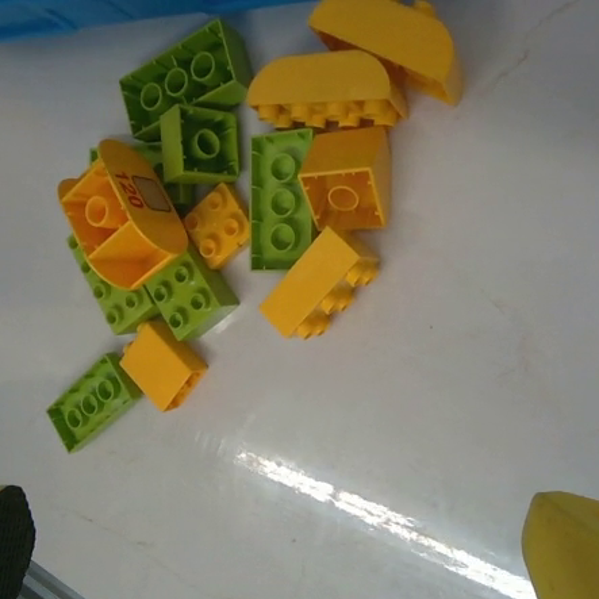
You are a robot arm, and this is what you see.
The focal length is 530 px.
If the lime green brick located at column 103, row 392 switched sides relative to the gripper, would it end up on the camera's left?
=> no
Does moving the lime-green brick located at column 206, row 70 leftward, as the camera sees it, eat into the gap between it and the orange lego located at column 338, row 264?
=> no
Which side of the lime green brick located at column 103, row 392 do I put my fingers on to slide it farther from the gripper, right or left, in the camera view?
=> right
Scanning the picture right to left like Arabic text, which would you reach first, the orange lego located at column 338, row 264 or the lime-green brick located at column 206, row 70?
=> the orange lego
